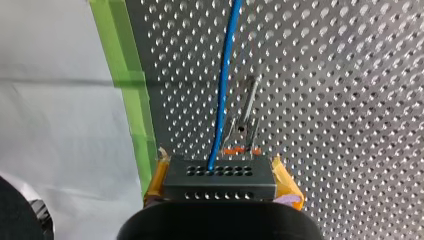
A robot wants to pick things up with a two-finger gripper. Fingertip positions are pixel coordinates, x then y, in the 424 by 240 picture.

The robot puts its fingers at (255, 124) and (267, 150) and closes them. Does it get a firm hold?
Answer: No

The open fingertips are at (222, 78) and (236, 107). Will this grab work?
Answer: No

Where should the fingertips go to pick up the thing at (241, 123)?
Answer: [[233, 104], [258, 118]]

